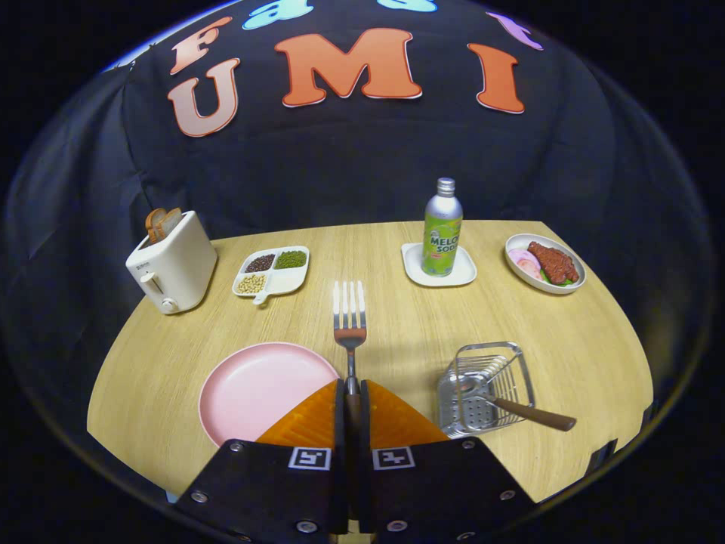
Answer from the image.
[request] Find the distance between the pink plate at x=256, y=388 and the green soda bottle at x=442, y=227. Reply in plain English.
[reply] I'd say 15.1 inches.
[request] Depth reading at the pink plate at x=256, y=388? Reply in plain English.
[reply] That's 10.9 inches.
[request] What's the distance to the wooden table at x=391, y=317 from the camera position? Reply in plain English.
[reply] About 14.8 inches from the camera.
